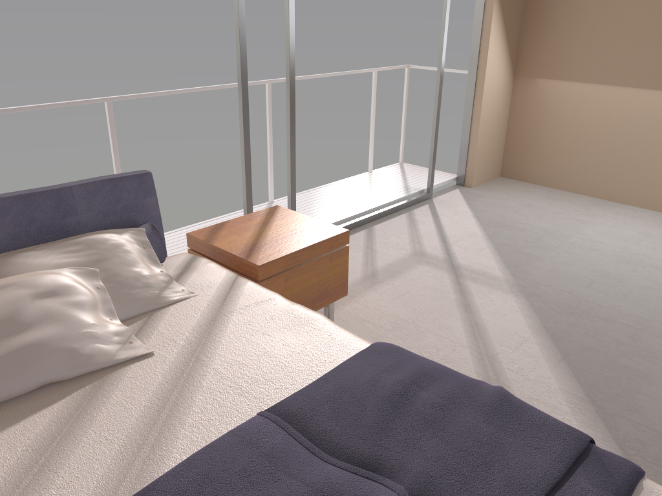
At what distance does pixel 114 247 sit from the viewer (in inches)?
88.8

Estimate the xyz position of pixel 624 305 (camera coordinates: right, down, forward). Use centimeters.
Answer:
(178, 35, 347)

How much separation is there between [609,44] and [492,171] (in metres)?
1.53

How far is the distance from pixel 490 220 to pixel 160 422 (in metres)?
3.73

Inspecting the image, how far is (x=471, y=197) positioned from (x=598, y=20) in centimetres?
185

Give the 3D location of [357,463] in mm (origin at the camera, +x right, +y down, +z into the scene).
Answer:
(66, 540, 1435)

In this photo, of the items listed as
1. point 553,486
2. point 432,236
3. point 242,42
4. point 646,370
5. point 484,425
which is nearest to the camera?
point 553,486

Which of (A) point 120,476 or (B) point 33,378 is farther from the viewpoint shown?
(B) point 33,378

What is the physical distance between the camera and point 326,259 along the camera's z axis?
292 centimetres

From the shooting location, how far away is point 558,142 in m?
5.50

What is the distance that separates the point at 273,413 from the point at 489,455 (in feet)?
1.95

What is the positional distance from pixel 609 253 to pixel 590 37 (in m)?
2.09

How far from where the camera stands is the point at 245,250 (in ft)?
8.96

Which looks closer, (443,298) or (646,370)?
(646,370)

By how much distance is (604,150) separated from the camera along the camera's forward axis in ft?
17.2

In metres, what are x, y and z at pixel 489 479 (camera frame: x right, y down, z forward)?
(0.39, 0.57, 1.40)

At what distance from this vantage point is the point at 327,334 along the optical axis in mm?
2045

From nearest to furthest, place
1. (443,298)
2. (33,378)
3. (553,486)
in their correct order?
1. (553,486)
2. (33,378)
3. (443,298)

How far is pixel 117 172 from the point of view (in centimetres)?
376

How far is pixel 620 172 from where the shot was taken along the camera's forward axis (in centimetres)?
519

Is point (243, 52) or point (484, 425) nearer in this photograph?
point (484, 425)

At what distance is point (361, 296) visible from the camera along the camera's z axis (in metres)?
3.51

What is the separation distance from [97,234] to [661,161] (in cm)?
467
